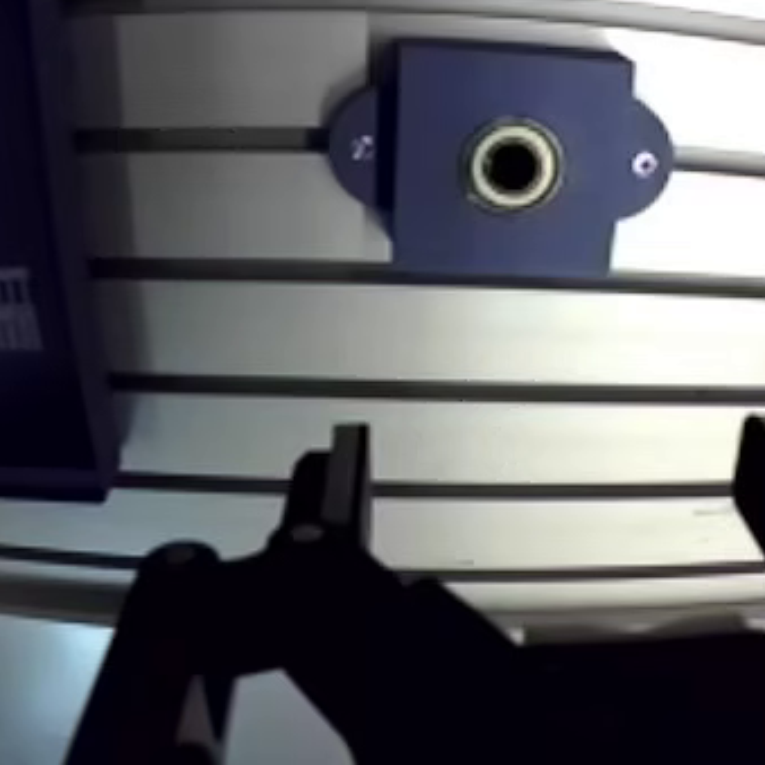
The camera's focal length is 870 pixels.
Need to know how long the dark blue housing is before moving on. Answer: 12.1cm
